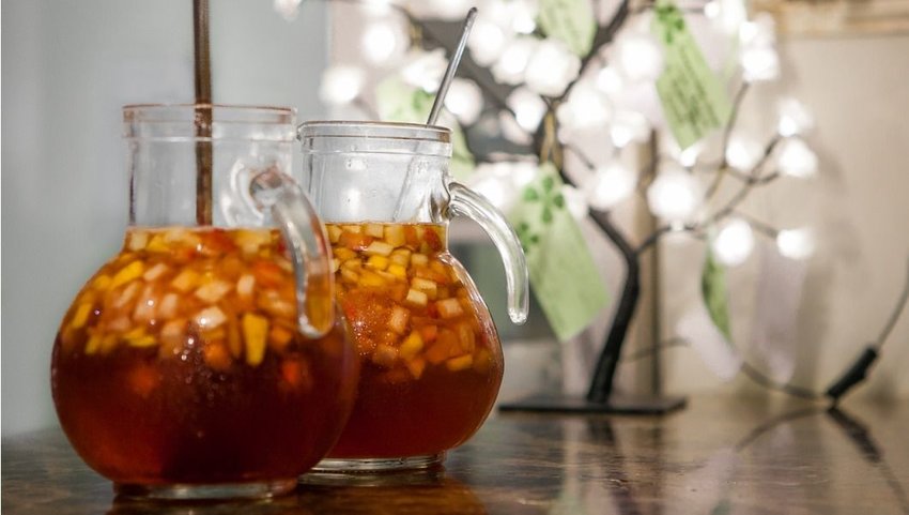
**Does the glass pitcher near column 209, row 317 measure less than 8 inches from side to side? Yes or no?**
yes

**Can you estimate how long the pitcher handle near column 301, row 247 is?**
approx. 3 inches

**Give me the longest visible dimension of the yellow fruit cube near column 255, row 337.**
approx. 1 inch

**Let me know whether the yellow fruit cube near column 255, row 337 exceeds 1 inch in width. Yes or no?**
no

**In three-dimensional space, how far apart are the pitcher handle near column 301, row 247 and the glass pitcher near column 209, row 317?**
approx. 2 inches

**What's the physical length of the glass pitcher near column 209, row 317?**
approx. 8 inches

